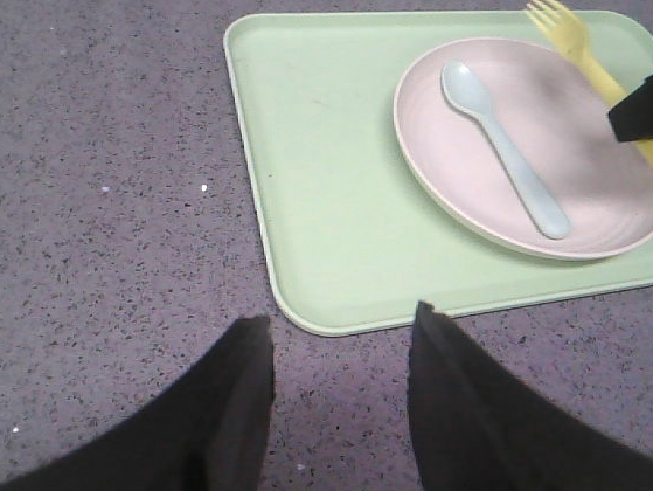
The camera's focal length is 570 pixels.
### What's the z-distance of the point at <449, 256> from the camera? (Unit: inches) Roughly is fine.
About 14 inches.

### Along the viewing direction, how far away is the bare grey table @ <84, 140>? (Unit: inches) Roughly is fine.
About 14 inches.

### please estimate depth for the point at <243, 45>
(Unit: inches) Roughly is fine.
About 17 inches.

### Would the point at <122, 77> be farther from the viewpoint than the point at <502, 384>? True or false?
True.

### Compute the depth of the point at <257, 312> in camera coordinates. (Unit: inches) Roughly is fine.
About 13 inches.

